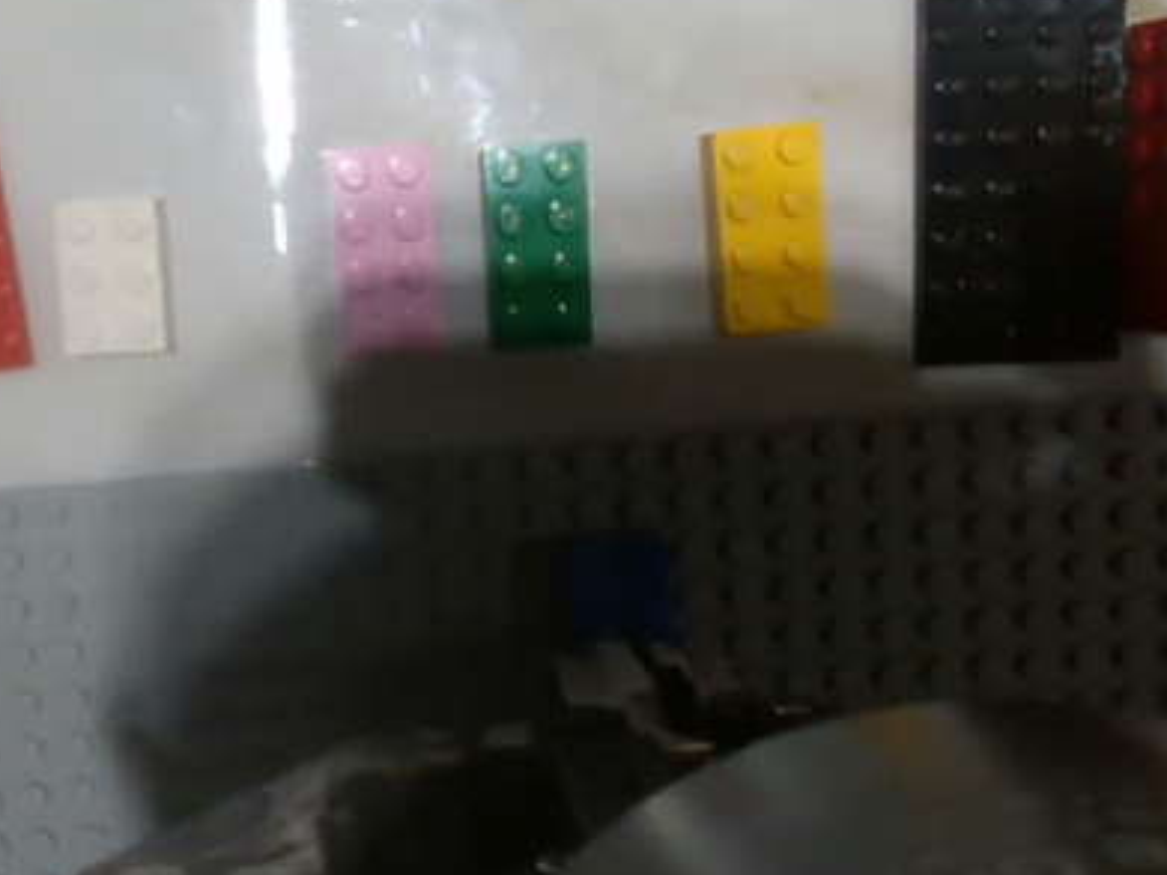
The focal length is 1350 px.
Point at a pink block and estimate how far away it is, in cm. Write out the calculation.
Position in the image: (377, 177)
Edges: (378, 146), (396, 351)
Apparent size = sqrt((396 - 378)**2 + (351 - 146)**2) = 206 px
Real size ~ 3.2 cm
Distance from the camera = focal length * real size / apparent size = 1350 * 3.2 / 206 = 21.0 cm
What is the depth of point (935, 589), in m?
0.221
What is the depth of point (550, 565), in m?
0.221
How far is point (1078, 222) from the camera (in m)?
0.215
